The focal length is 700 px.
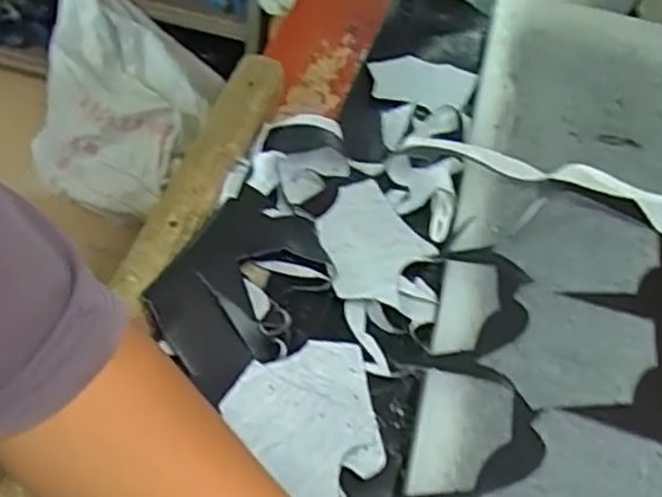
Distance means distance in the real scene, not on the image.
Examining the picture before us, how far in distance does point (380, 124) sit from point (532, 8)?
0.938 ft

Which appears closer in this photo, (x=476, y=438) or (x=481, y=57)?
(x=476, y=438)

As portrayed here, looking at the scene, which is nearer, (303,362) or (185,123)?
(303,362)

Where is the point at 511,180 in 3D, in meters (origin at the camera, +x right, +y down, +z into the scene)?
(0.166, -0.063, 0.637)

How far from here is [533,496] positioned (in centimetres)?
44.5

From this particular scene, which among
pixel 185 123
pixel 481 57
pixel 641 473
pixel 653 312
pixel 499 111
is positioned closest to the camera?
pixel 641 473

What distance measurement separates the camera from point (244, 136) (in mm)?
616

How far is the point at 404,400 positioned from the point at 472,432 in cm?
6.1

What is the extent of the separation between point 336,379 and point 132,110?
123.2 centimetres

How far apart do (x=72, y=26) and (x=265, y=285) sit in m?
1.262

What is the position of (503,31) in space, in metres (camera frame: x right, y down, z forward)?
(0.208, -0.262, 0.835)

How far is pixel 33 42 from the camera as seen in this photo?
1795 mm

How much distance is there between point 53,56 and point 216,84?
0.367 m

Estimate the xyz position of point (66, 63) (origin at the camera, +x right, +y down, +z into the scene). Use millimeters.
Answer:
(-581, -408, 1578)

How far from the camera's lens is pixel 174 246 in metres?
0.514

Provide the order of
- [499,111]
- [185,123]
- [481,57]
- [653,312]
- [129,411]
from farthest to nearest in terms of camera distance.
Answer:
[185,123] → [481,57] → [499,111] → [653,312] → [129,411]

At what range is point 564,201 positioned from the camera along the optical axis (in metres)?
0.619

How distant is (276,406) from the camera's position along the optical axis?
1.593 feet

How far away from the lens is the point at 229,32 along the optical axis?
5.252 feet

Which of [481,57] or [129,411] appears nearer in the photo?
[129,411]

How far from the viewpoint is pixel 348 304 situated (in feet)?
1.857

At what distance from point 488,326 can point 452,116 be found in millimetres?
288

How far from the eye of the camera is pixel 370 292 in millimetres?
569
